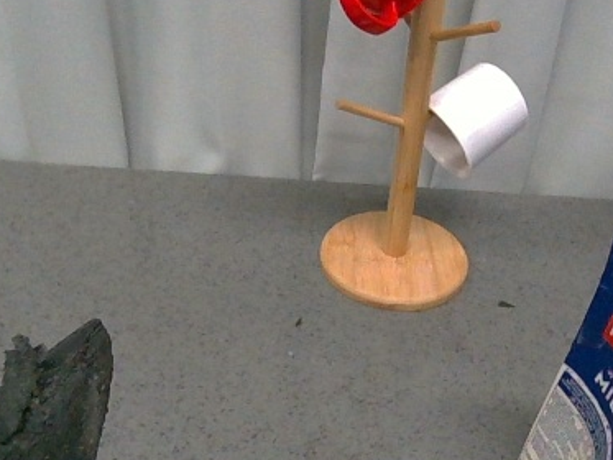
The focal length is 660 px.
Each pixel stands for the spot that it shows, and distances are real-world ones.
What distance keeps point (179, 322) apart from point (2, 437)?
17.49 inches

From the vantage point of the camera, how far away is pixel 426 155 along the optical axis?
676 millimetres

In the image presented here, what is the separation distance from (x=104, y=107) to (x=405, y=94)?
332mm

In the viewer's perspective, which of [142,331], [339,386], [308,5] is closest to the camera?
[339,386]

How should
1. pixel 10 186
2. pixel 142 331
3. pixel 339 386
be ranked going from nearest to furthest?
pixel 339 386
pixel 142 331
pixel 10 186

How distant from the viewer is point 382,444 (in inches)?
16.66

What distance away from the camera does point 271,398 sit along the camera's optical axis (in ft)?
1.48

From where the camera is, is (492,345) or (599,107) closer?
(492,345)

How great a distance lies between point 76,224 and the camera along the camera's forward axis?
612 mm

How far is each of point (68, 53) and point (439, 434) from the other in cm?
48.5

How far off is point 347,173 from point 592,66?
26.1 centimetres

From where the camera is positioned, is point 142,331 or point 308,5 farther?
point 308,5

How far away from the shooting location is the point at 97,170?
0.69m

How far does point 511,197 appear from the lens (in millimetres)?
689

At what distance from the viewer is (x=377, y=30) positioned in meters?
0.40

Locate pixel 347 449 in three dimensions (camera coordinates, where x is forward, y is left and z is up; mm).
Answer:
(420, -26, -140)

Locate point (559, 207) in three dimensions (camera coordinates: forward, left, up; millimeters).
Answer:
(675, -263, 23)

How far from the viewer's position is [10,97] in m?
0.66

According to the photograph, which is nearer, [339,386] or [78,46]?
[339,386]

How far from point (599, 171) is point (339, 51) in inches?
12.04

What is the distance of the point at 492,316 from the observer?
531 millimetres

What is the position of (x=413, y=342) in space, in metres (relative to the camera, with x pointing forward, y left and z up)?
(0.502, -0.082, -0.086)

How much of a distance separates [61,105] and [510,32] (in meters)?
0.44
